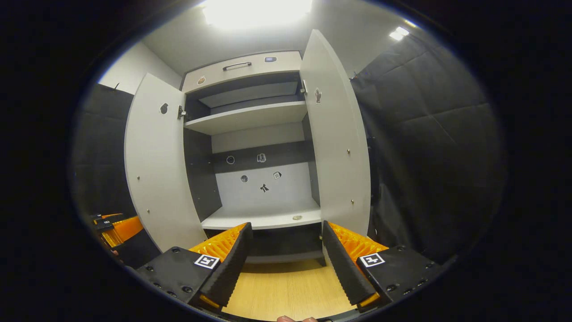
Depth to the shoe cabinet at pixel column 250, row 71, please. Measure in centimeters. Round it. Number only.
42

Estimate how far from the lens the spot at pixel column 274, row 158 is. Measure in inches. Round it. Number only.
28

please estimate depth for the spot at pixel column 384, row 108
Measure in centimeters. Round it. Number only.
74

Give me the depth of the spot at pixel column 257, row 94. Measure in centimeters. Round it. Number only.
60

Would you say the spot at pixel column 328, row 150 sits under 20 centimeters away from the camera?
No

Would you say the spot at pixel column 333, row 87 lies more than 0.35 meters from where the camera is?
No

